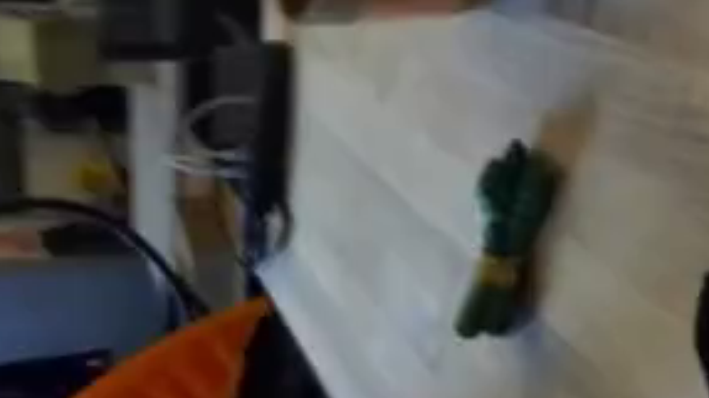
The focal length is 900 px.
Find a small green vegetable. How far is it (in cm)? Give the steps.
Position in the image: (510, 243)
Edge pixels: (484, 334), (528, 147)
Size in the image = sqrt((528 - 484)^2 + (334 - 147)^2) = 192 px
Actual size: about 9.7 cm
Depth = focal length * actual size / size in the image = 900 * 9.7 / 192 = 45.5 cm
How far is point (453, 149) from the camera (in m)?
0.537
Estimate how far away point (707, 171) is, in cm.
34.5
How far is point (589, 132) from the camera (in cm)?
41.3
